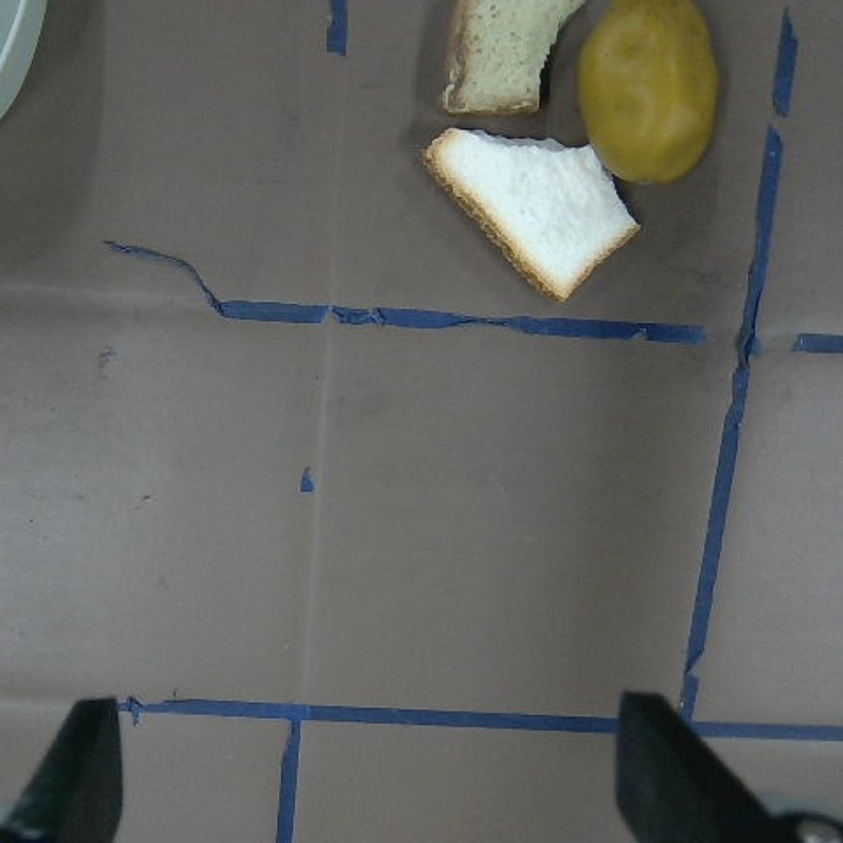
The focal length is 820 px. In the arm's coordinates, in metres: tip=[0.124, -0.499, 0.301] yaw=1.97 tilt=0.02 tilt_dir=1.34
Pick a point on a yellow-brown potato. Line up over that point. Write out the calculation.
Yellow-brown potato: at (645, 85)
Spot straight below the gripper: (319, 456)
Gap right in the image ≈ 0.156 m
Gap up in the image ≈ 0.185 m
Image right, in the arm's axes = (cos(yaw), sin(yaw)) = (cos(1.97), sin(1.97)) = (-0.389, 0.921)
Image up, in the arm's axes = (-sin(yaw), cos(yaw)) = (-0.921, -0.389)
Move = gap right × image right + gap up × image up = 0.156 × (-0.389, 0.921) + 0.185 × (-0.921, -0.389) = (-0.231, 0.072) m
Target = tip + move = (0.124, -0.499) + (-0.231, 0.072) = (-0.107, -0.427) m
Length of the move = √((-0.231)² + 0.072²) = 0.242 m
Already lined up (within 0.02 m)? 0.242 ≥ 0.02, so no
